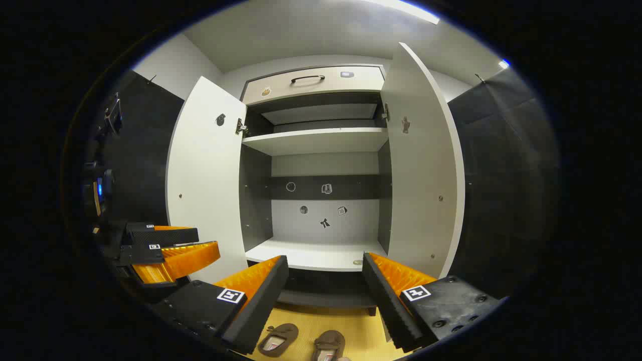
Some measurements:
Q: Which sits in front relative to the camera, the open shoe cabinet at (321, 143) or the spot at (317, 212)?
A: The open shoe cabinet at (321, 143).
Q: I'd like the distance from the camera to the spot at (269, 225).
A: Approx. 701 mm.
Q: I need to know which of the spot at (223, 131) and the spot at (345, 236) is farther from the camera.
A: The spot at (345, 236).
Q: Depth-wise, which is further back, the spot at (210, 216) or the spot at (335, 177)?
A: The spot at (335, 177).
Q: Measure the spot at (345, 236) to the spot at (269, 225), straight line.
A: Approx. 357 mm.
